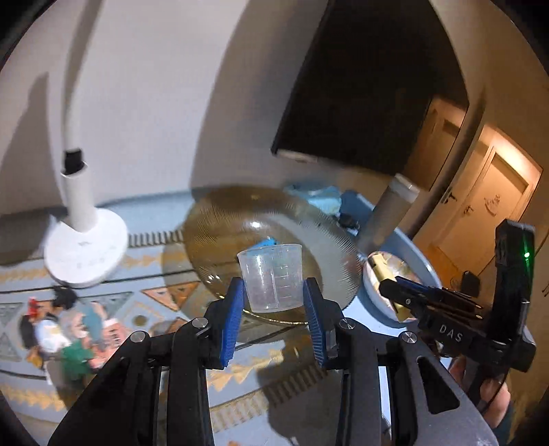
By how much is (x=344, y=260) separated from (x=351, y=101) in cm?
27.8

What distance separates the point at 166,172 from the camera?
0.34m

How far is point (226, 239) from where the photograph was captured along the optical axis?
1.149 feet

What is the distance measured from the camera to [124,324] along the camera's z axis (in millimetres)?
188

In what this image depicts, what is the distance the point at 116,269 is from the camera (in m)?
0.23

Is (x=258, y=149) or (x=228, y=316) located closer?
(x=228, y=316)

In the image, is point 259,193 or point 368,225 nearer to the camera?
point 259,193

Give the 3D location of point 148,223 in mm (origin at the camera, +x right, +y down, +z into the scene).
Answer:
(-214, -10, 321)

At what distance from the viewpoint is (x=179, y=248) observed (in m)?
0.31

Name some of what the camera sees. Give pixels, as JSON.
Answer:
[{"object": "amber glass bowl", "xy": [219, 236]}, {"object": "clear measuring cup", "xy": [271, 277]}]

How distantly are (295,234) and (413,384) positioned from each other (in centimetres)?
38.0

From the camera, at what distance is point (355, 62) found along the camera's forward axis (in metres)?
0.24

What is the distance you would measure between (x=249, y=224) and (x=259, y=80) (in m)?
0.26

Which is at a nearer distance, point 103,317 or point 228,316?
point 228,316

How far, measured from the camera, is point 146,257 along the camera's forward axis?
27.3 cm

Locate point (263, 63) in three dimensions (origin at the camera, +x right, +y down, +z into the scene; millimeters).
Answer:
(-15, -283, 280)

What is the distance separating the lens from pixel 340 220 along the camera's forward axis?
0.56 m

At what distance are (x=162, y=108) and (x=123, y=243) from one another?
216mm
